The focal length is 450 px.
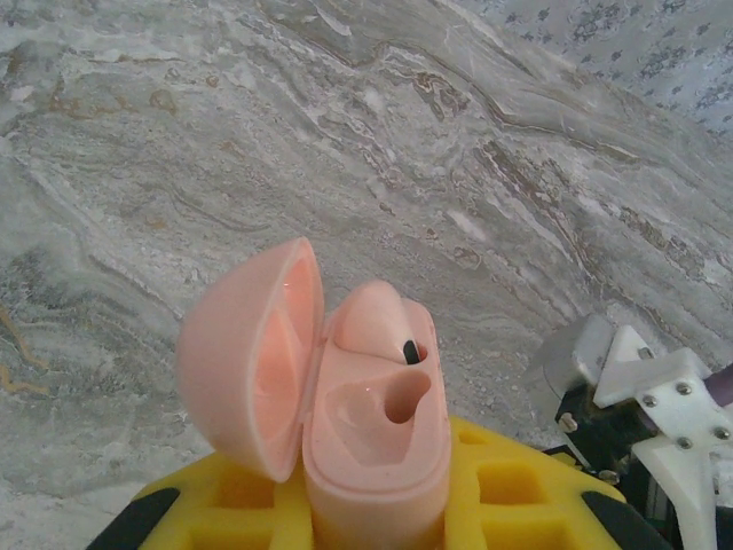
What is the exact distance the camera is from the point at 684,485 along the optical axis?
0.14 m

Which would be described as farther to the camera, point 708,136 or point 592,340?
point 708,136

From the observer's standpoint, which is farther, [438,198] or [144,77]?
[438,198]

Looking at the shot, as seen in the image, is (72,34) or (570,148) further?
(570,148)

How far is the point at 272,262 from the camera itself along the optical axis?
7.2cm

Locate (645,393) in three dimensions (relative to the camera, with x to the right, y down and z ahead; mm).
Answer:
(82, 35, 133)

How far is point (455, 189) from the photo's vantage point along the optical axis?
1.050ft

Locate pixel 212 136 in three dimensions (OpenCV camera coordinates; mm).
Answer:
(-88, -76, 246)

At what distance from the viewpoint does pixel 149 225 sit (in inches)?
8.34

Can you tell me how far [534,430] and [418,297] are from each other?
106mm

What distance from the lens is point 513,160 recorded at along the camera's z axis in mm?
367

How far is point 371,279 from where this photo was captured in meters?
0.26

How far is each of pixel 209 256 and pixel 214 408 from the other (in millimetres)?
178

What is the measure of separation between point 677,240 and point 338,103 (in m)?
0.36

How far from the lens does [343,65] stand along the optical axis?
318mm

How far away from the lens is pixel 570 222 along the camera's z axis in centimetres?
37.0

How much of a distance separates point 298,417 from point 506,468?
3.3cm
